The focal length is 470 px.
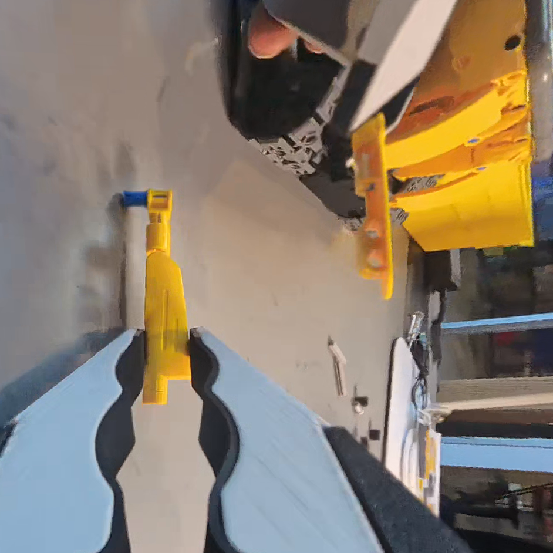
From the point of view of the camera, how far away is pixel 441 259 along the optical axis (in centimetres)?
63.5

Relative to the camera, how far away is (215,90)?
0.751 ft

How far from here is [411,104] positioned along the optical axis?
0.821 ft

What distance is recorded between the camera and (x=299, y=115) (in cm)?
22.3

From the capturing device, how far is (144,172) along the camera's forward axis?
0.17 metres

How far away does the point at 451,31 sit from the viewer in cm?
23.7

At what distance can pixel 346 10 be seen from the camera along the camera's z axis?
0.18m

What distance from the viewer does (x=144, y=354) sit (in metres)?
0.13
